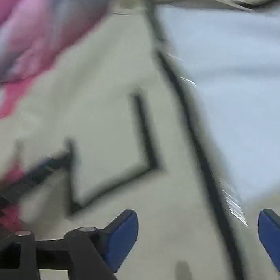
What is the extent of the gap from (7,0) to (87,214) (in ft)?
1.715

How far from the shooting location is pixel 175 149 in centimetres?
26.9

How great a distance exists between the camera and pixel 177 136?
278 mm

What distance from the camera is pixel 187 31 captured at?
0.371 metres

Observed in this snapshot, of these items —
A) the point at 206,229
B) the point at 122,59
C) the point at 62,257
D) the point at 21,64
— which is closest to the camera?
the point at 62,257

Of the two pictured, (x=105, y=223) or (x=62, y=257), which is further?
(x=105, y=223)

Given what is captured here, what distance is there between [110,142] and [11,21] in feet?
1.379

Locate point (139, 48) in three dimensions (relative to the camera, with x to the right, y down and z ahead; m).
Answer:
(-0.004, -0.131, 0.414)

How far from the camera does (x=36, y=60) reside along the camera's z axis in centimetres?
56.8

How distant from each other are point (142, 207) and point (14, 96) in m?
0.462

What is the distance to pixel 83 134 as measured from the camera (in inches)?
14.33

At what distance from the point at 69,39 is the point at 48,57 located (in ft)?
0.188

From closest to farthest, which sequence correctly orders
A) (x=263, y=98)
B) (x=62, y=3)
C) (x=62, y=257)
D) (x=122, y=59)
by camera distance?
(x=62, y=257)
(x=263, y=98)
(x=122, y=59)
(x=62, y=3)

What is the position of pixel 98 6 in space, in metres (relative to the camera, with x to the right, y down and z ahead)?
(-0.087, -0.248, 0.515)

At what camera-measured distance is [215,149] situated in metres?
0.244

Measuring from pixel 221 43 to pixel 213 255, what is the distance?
9.06 inches

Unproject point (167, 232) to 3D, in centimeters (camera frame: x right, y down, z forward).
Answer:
(2.0, 7.3, 22.5)

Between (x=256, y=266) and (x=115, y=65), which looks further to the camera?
(x=115, y=65)

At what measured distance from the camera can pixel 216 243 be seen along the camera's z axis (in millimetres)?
198

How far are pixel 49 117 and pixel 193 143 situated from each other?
229mm

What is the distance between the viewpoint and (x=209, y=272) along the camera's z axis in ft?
0.621

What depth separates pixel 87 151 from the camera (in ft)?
1.121

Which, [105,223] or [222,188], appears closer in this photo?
[222,188]
